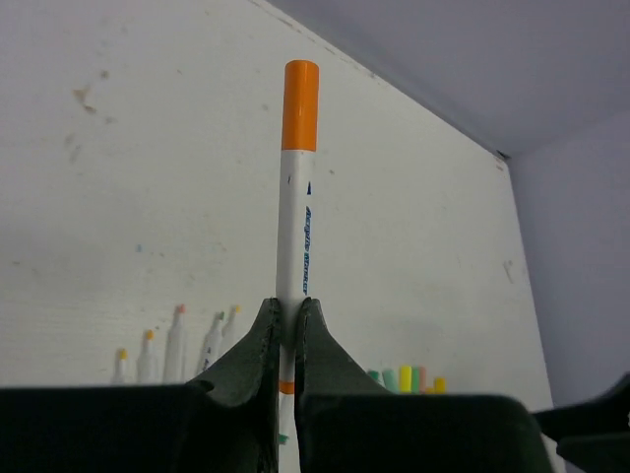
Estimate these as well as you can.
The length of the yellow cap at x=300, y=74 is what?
around 2.9 centimeters
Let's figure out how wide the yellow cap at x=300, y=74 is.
around 1.1 centimeters
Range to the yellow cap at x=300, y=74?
around 12.7 centimeters
